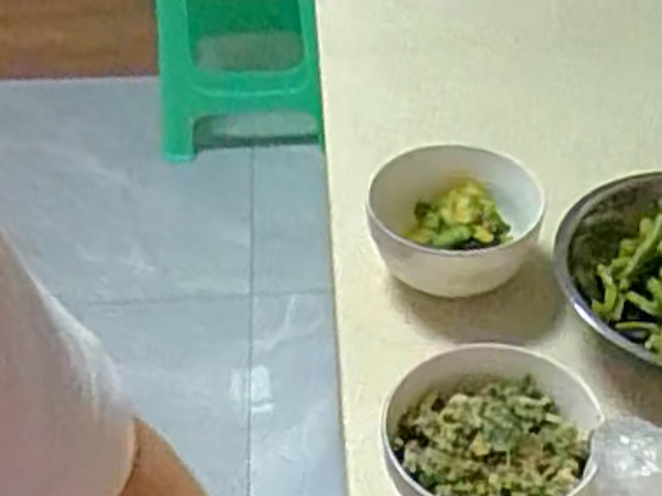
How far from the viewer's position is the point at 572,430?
50.9cm

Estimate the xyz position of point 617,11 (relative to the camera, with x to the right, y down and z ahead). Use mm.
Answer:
(256, -210, 890)

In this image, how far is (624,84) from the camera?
93.8 centimetres

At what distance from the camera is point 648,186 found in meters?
0.658

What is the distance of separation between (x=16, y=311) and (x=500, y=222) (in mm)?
417

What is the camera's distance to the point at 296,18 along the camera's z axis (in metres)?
2.084

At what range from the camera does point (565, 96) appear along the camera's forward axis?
977 mm

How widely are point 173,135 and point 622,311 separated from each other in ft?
5.561

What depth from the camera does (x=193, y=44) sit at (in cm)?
230.2

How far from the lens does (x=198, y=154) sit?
2188mm

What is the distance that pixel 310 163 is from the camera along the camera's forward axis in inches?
80.63

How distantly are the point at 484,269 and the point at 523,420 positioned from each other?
0.114 metres

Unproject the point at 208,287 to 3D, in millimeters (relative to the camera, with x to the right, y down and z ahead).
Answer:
(-256, 88, 2186)

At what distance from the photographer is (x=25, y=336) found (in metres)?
0.301

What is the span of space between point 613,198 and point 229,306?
1542 mm

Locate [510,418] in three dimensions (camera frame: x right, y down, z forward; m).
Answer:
(0.094, 0.089, 0.510)

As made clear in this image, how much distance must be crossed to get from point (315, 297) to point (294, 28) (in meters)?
0.578
